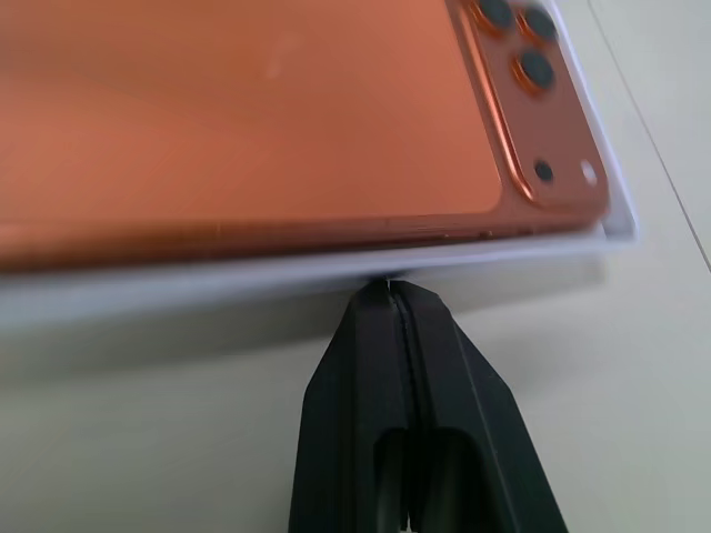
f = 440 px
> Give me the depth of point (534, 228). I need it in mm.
About 110 millimetres.
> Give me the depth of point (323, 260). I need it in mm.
About 81 millimetres.
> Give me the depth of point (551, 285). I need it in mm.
About 135 millimetres.
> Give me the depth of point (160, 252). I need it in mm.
About 69 millimetres.
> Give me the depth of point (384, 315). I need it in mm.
About 73 millimetres.
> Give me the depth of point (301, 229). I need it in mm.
About 78 millimetres.
